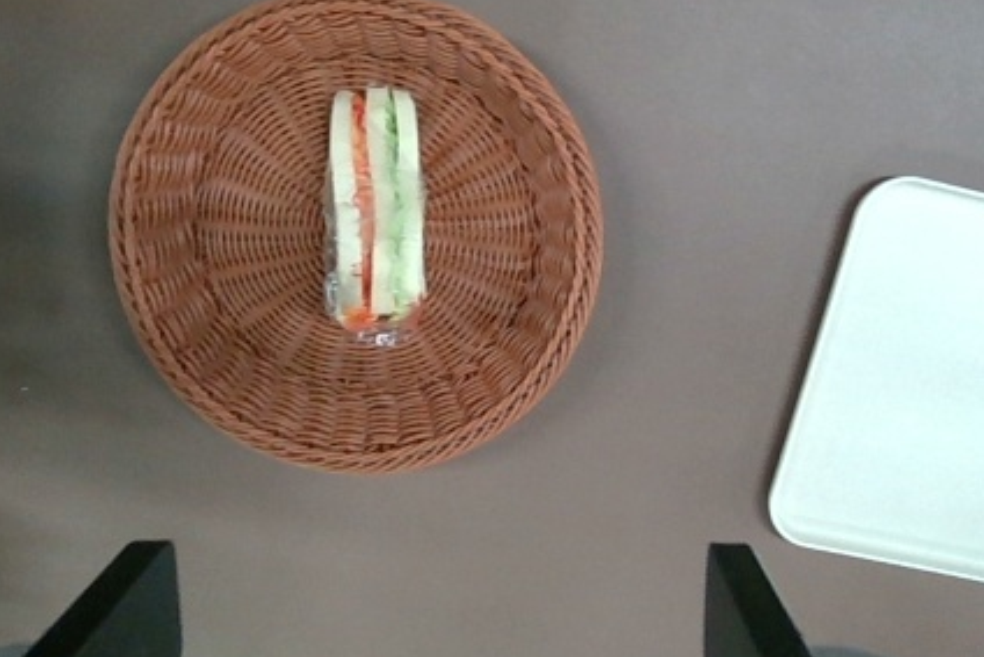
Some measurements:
1. For alignment with the sandwich seen at (x=379, y=279), is a left correction of the hand required? Write 1 for yes and 0 for no.
1
2. Along the line the hand is pointing, how far ahead of the fingertips does the sandwich seen at (x=379, y=279) lie? (Unit: mm)
375
